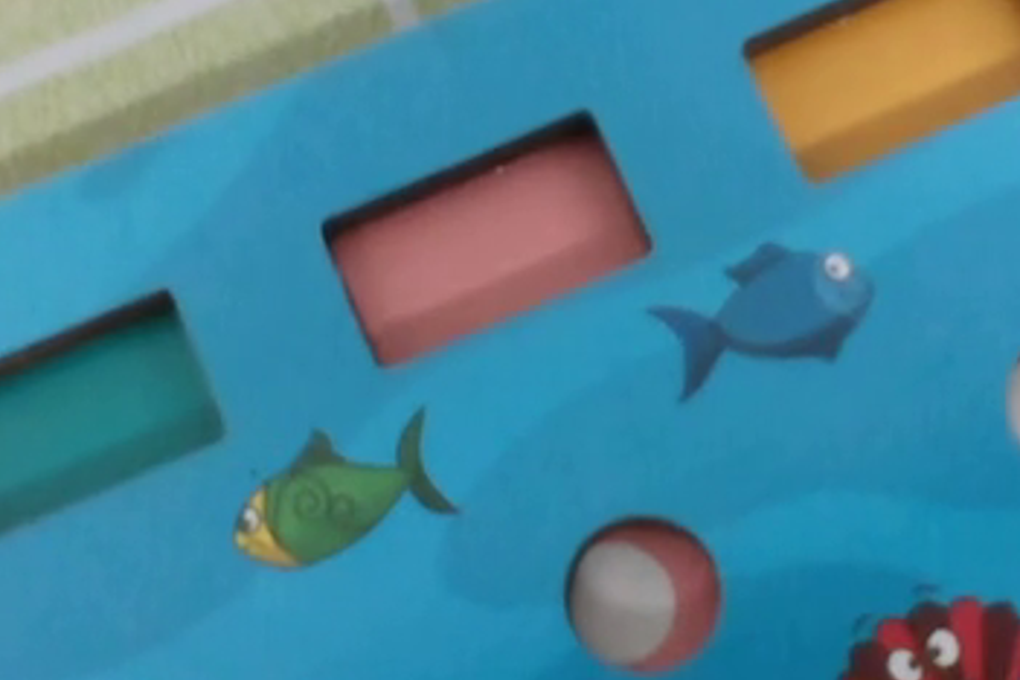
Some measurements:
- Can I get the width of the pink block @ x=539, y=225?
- 1.3 centimetres
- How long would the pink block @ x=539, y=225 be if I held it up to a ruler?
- 2.7 centimetres
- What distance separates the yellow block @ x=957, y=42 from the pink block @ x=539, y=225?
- 4.1 centimetres
